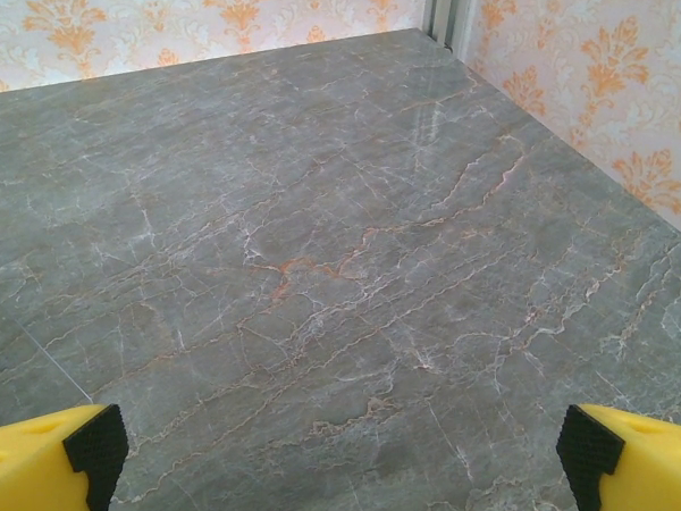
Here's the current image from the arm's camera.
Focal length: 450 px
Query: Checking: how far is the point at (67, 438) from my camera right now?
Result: 75 mm
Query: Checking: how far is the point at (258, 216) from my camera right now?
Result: 249 mm
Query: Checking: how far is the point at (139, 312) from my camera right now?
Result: 203 mm
